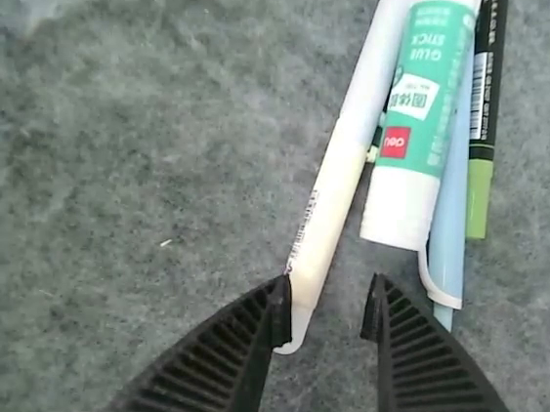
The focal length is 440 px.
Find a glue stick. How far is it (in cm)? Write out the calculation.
Pixel: (437, 38)
Opposite edges: (388, 104), (449, 118)
Apparent size = sqrt((449 - 388)^2 + (118 - 104)^2) = 63 px
Real size: about 1.8 cm
Distance = focal length * real size / apparent size = 440 * 1.8 / 63 = 12.6 cm
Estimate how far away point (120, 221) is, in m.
0.127
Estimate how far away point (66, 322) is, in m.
0.123
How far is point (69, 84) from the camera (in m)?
0.125
